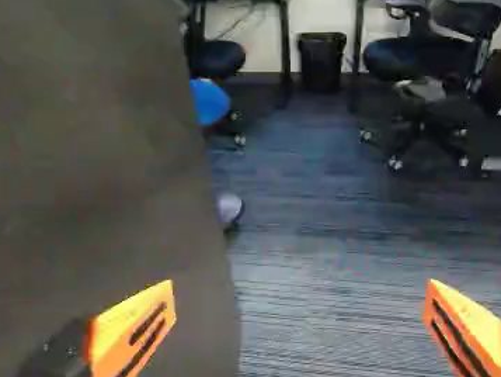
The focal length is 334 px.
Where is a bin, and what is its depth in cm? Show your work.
Pixel: (322, 61)
Edge pixels: (300, 63), (341, 63)
Span in pixels = 341 - 300 = 41 px
Physical span ≈ 31.6 cm
Depth = focal length × physical span / span in pixels = 334 × 31.6 / 41 = 257.4 cm
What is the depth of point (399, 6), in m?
1.71
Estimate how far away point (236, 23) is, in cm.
269.5
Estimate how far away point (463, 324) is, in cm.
14.2
